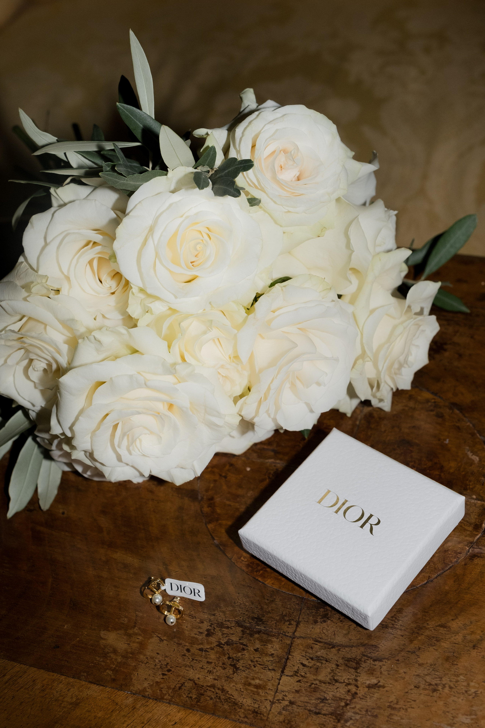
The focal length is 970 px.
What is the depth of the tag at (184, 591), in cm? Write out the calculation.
Opposite edges: (165, 585), (204, 593)
Real size ≈ 2.4 cm
Size in the image = √((204 − 165)² + (593 − 585)²) = 40 px
Depth = focal length × real size / size in the image = 970 × 2.4 / 40 = 58.2 cm
